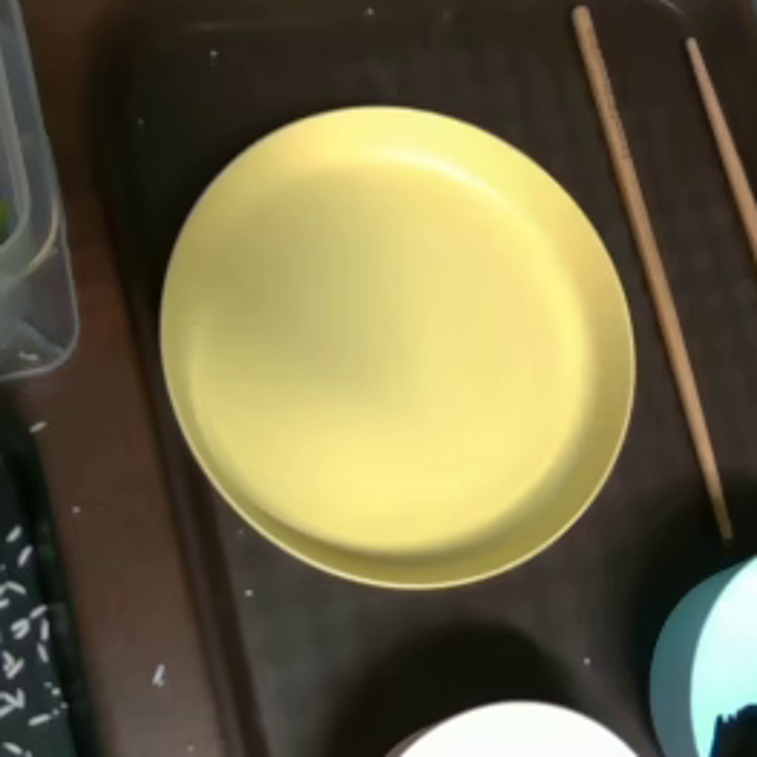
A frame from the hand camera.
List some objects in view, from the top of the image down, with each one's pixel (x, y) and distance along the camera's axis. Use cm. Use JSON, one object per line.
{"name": "wooden chopstick", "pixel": [626, 174], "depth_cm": 40.1}
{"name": "yellow plate", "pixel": [395, 343], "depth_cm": 36.5}

